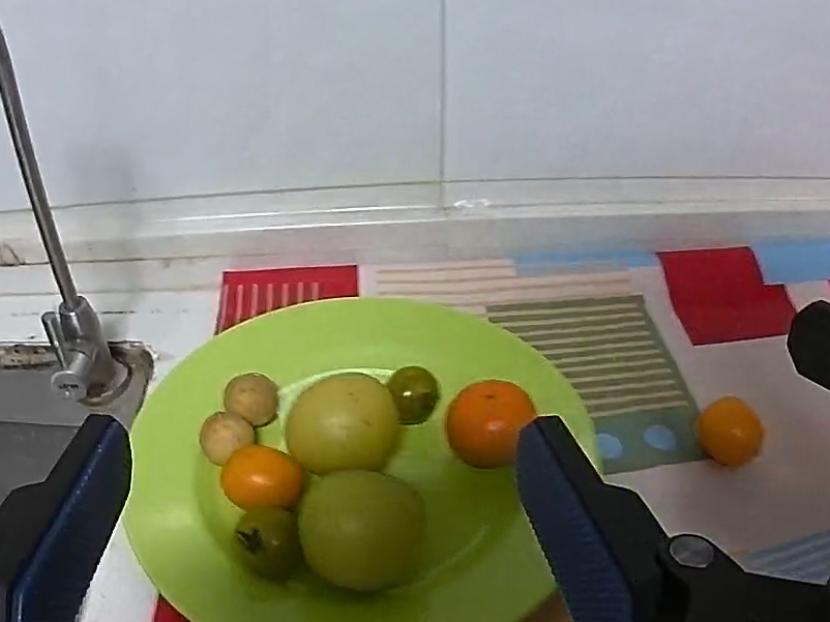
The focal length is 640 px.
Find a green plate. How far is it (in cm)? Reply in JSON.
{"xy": [482, 580], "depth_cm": 22.5}
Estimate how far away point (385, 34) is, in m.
0.352
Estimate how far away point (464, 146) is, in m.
0.390
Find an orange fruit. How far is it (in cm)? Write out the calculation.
Location: (487, 416)
Opposite edges: (465, 462), (508, 382)
Size in the image = sqrt((508 - 465)^2 + (462 - 382)^2) = 91 px
Physical size: about 4.1 cm
Depth = focal length * physical size / size in the image = 640 * 4.1 / 91 = 28.8 cm
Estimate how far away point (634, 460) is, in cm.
27.8
